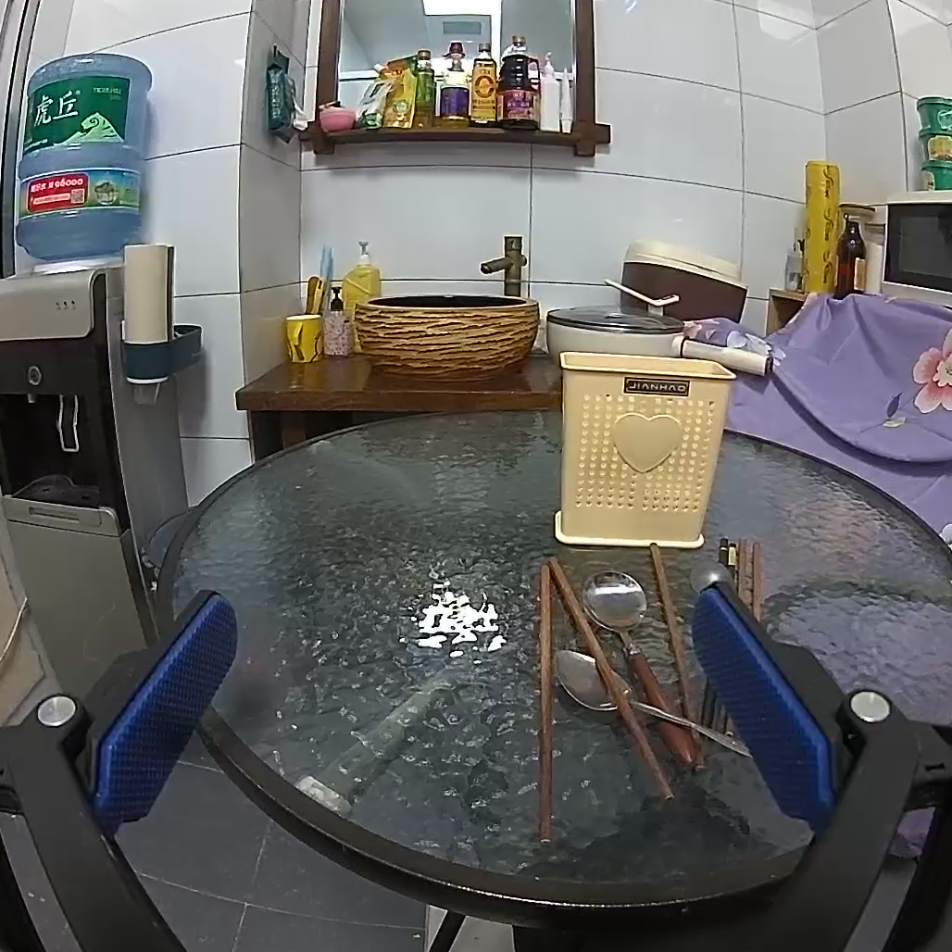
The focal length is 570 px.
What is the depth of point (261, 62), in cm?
97.8
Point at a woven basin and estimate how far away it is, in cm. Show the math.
Pixel: (408, 335)
Edge pixels: (358, 337), (534, 337)
Size in the image = 534 - 358 = 176 px
Real size ≈ 35.1 cm
Depth = focal length * real size / size in the image = 570 * 35.1 / 176 = 113.7 cm
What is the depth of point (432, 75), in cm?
121.4
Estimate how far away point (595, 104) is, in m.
1.267
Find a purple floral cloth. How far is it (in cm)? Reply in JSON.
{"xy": [943, 390], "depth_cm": 72.4}
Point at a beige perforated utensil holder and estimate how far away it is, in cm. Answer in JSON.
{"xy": [645, 423], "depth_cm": 44.4}
